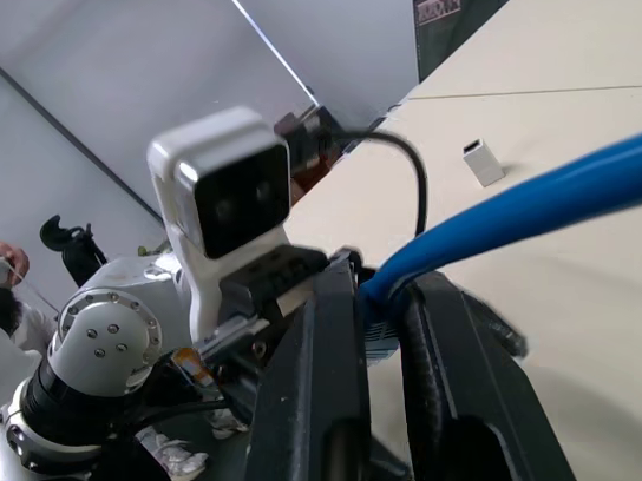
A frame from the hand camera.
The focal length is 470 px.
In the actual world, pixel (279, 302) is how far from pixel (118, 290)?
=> About 0.101 m.
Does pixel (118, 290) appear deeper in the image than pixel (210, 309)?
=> Yes.
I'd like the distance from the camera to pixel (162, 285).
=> About 0.229 m.
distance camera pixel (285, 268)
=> About 0.183 m.
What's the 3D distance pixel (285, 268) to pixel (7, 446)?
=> About 0.211 m.
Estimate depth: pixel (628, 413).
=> About 0.189 m.
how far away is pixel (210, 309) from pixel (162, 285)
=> About 0.054 m.
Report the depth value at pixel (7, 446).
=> About 0.263 m.
